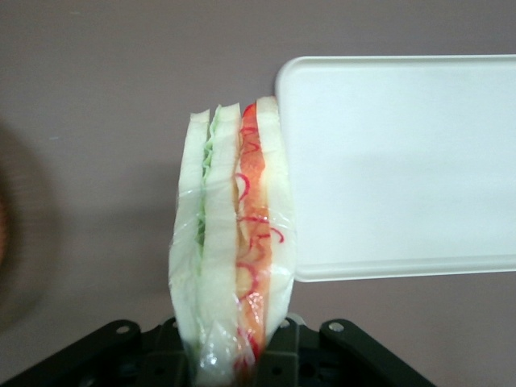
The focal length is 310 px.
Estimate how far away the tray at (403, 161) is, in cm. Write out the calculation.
True span: about 27.0 cm
Opposite edges: (396, 57), (398, 277)
Span in pixels = sqrt((398 - 396)^2 + (277 - 57)^2) = 220 px
Depth = focal length * true span / span in pixels = 310 * 27.0 / 220 = 38.0 cm
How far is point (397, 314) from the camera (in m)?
0.41
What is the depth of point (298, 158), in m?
0.37
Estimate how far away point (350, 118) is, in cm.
37.2
